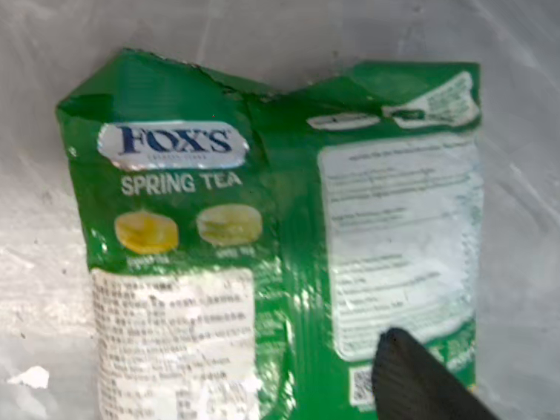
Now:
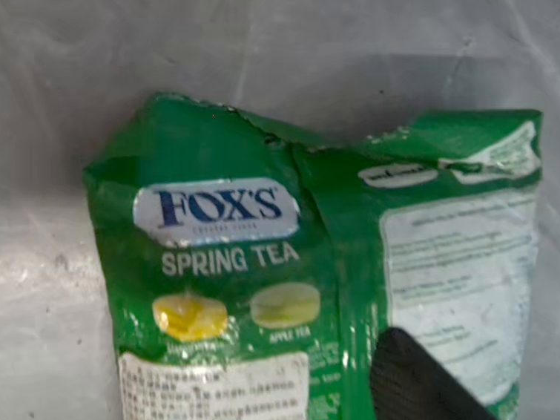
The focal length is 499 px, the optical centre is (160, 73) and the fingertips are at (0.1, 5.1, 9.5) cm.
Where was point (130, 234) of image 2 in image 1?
[95, 161]
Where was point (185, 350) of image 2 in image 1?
[142, 262]
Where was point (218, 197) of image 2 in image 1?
[174, 134]
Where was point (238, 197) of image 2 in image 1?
[193, 135]
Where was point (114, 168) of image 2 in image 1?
[82, 106]
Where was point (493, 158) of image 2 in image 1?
[433, 106]
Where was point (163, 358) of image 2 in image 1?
[124, 269]
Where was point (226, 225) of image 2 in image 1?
[179, 155]
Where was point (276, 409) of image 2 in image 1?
[225, 321]
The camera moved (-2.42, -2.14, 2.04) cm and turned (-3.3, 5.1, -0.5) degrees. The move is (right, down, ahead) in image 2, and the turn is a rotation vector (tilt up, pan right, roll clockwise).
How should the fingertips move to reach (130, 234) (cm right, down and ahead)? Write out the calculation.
Same point in image 1: (95, 161)
Lens distortion: small
Corrected for the turn = (95, 161) rotated by (3.3, -5.1, 0.5) degrees = (49, 132)
Parallax in y = 132 - 234 = -102 px
Pixels from centre = 132 - 73 = 59 px
Depth = (focal length × move down - pixels from centre × move ahead) / parallax = (499 × (-2.14) - 59 × 2.04) / (-102) = (-1067.86 - 120.36) / (-102) = -1188.22 / (-102) = 11.6 cm
Right of the camera ≈ -0.7 cm
Down from the camera ≈ 3.5 cm
Offset = (right, down, depth) - fingertips = (-0.7, 3.5, 11.6) - (0.1, 5.1, 9.5) = (-0.8, -1.6, 2.1) cm
Between the fingers? no
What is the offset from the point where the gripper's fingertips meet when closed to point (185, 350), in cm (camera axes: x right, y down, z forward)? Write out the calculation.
Same point in image 1: (142, 262)
Lens distortion: small
Corrected for the turn = (142, 262) rotated by (3.3, -5.1, 0.5) degrees = (97, 231)
Parallax in y = 231 - 350 = -119 px
Pixels from centre = 231 - 73 = 158 px
Depth = (focal length × move down - pixels from centre × move ahead) / parallax = (499 × (-2.14) - 158 × 2.04) / (-119) = (-1067.86 - 322.32) / (-119) = -1390.18 / (-119) = 11.7 cm
Right of the camera ≈ 0.6 cm
Down from the camera ≈ 6.1 cm
Offset = (right, down, depth) - fingertips = (0.6, 6.1, 11.7) - (0.1, 5.1, 9.5) = (0.5, 1.0, 2.2) cm
Between the fingers? no
